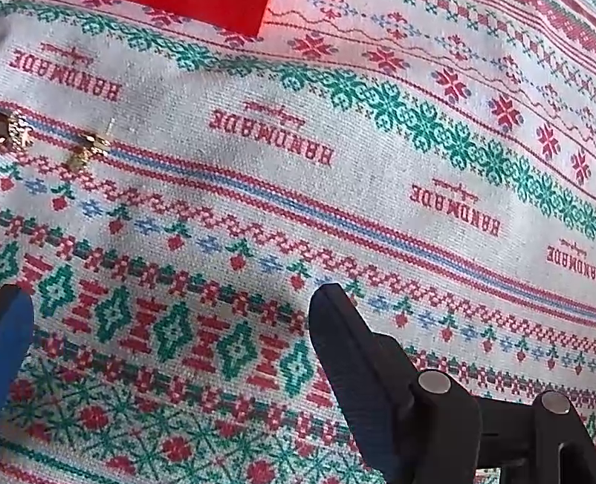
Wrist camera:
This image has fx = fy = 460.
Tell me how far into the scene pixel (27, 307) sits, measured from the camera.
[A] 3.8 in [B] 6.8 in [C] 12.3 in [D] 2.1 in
A

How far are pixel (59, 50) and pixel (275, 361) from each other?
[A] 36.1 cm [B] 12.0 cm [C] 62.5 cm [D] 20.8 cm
B

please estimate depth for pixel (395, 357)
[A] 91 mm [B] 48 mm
A

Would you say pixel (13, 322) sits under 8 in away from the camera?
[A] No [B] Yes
B

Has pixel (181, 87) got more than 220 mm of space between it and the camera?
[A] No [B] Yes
A

